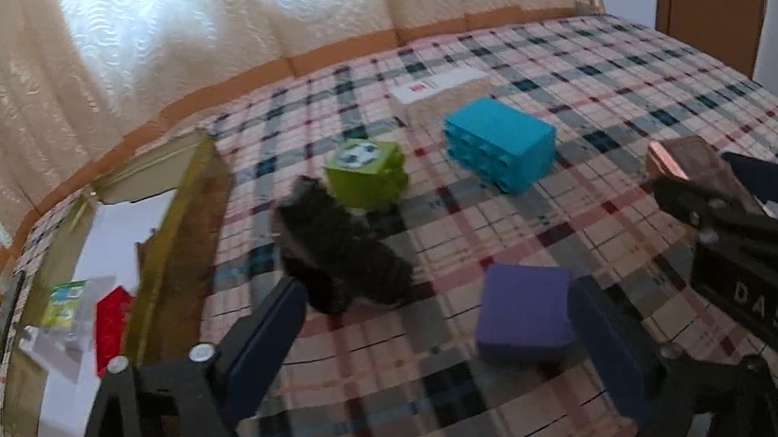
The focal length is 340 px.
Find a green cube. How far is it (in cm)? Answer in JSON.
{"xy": [367, 178], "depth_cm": 19.5}
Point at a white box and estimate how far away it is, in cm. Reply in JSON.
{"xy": [419, 102], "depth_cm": 26.2}
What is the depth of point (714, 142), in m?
0.217
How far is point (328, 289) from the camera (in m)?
0.150
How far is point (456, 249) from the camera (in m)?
0.182
